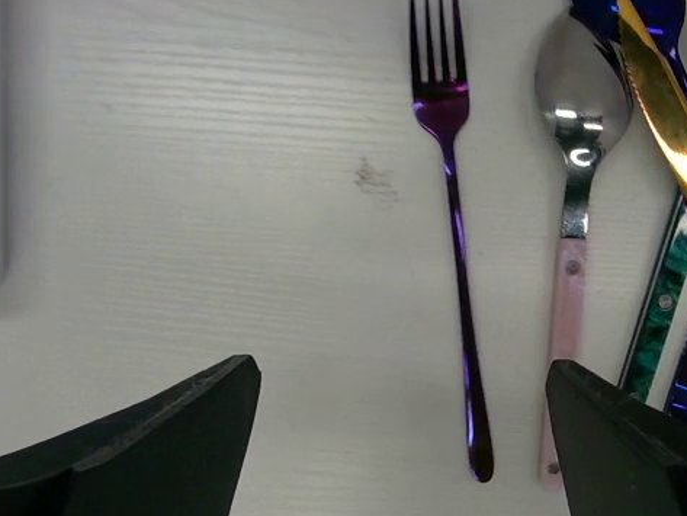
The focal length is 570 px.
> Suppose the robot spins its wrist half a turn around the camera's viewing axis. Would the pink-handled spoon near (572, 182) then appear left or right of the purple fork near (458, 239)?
left
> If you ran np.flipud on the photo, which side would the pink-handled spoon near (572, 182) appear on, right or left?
right
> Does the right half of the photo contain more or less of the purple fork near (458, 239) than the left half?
more
